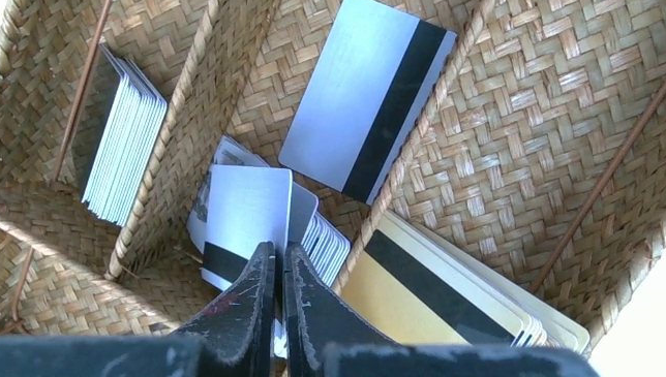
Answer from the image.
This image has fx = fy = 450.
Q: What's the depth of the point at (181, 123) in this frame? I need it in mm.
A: 173 mm.
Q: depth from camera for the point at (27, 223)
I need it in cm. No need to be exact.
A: 19 cm.
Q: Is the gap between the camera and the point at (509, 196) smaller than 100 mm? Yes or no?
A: No.
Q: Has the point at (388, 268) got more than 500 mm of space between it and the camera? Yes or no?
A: No.
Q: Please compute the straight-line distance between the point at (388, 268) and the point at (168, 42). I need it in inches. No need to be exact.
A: 6 in.
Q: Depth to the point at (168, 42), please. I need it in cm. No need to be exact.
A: 22 cm.
